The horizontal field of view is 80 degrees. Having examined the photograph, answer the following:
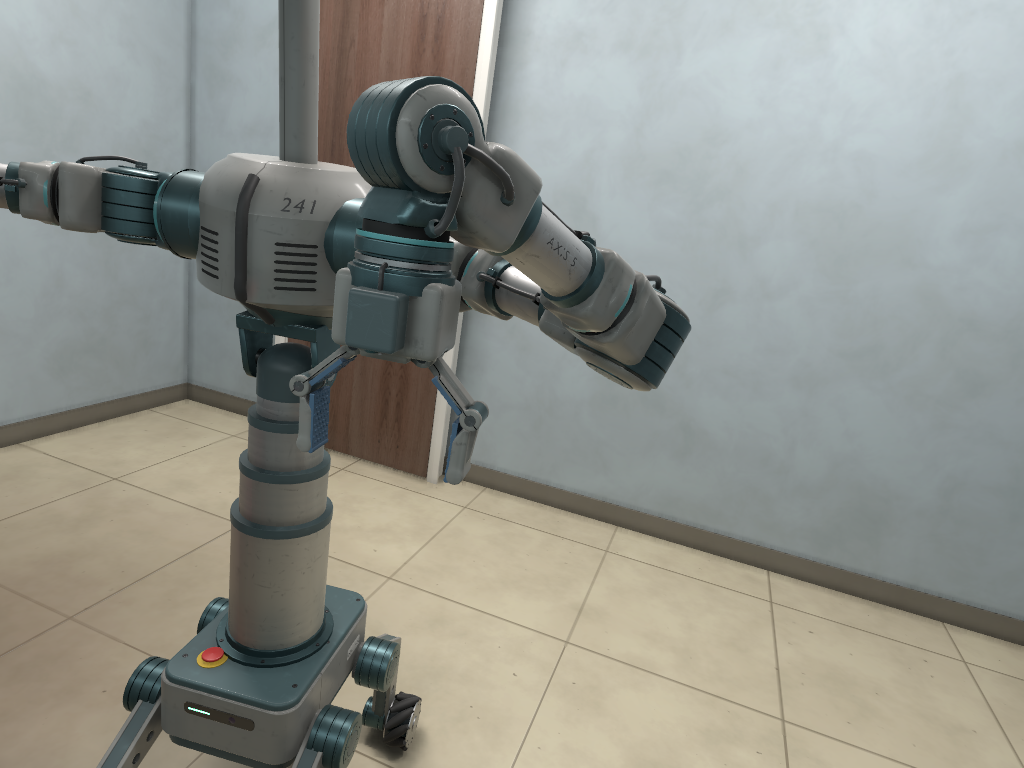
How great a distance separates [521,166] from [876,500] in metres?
2.315

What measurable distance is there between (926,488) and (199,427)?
305.2 centimetres

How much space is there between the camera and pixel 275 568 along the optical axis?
3.225ft

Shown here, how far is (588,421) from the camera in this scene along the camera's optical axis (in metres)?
2.531

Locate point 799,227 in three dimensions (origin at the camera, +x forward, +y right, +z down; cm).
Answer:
(213.1, 100.1, -54.5)

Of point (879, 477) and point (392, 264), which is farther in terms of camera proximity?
point (879, 477)

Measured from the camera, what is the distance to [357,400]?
9.090 feet

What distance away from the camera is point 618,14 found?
2.192m

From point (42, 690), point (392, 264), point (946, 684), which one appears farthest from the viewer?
point (946, 684)

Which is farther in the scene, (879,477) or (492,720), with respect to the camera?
(879,477)

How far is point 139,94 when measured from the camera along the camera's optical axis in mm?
2648

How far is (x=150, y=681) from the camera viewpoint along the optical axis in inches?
40.48

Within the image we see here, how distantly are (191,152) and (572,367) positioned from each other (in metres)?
2.117

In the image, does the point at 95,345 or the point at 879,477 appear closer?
the point at 879,477

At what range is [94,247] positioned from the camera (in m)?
2.612

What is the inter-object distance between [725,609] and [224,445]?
7.195 ft

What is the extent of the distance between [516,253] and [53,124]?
2759 mm

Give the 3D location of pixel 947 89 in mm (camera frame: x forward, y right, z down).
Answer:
(1917, 1365, -923)

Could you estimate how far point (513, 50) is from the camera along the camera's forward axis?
2.340 m

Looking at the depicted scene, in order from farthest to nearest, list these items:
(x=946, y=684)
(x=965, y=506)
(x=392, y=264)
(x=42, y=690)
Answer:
(x=965, y=506), (x=946, y=684), (x=42, y=690), (x=392, y=264)

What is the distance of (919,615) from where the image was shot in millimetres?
2238

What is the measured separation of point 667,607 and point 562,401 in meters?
0.897

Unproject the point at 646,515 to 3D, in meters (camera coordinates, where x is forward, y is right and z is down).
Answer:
(2.515, 0.553, 0.541)
